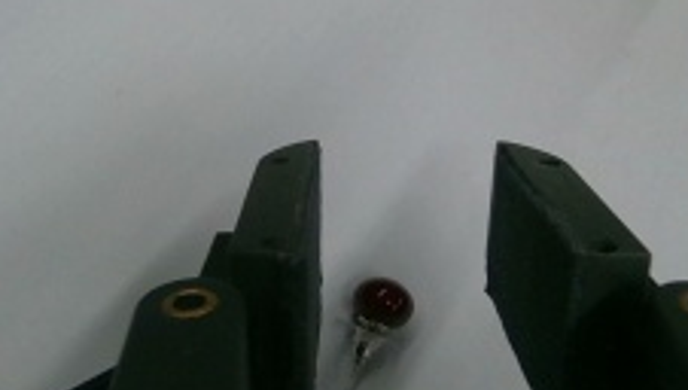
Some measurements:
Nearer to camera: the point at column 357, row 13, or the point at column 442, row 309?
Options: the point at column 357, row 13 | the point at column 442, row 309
the point at column 442, row 309
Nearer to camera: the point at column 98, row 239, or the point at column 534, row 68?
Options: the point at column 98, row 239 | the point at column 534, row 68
the point at column 98, row 239
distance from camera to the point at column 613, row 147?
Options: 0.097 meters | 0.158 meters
0.158 meters
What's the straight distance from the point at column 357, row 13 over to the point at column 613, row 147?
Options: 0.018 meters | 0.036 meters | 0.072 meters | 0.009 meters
0.072 meters
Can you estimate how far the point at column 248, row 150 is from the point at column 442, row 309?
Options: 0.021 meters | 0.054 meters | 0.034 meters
0.054 meters
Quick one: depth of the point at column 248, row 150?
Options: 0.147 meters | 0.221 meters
0.147 meters
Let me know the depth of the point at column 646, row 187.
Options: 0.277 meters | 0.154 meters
0.154 meters
